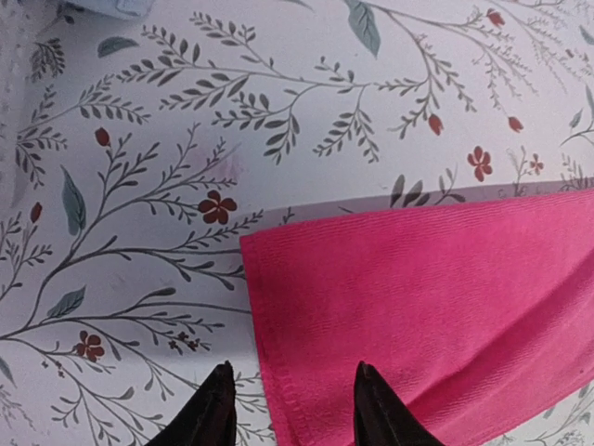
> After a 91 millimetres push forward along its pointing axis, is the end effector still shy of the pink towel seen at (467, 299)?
no
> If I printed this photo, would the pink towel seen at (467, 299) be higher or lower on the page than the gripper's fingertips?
The pink towel seen at (467, 299) is higher in the photo.
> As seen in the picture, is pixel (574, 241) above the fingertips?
Yes.
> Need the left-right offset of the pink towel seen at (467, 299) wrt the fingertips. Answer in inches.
Best guess: 3.1 inches right.
